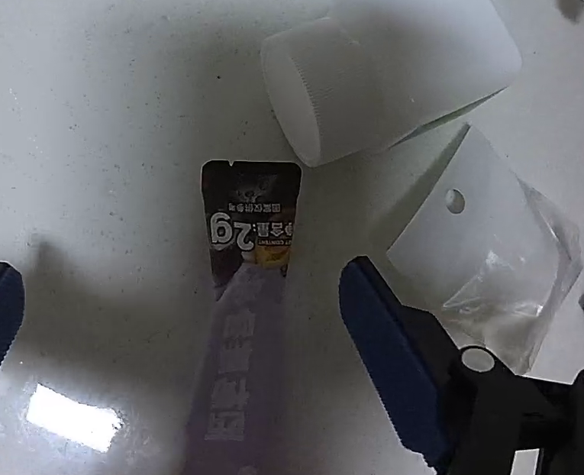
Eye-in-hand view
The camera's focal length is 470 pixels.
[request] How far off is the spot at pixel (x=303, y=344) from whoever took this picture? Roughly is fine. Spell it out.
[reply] fourteen centimetres
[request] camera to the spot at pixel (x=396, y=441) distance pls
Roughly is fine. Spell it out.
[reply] fourteen centimetres
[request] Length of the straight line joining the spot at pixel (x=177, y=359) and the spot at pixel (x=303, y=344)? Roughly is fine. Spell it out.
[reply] four centimetres
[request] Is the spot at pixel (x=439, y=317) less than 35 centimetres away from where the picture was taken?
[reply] yep
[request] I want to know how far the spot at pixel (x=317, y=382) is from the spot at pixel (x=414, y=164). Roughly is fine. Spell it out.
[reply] seven centimetres
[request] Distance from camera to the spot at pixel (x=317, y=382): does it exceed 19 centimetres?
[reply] nope
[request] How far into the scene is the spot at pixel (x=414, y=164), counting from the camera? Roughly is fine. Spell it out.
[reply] fifteen centimetres
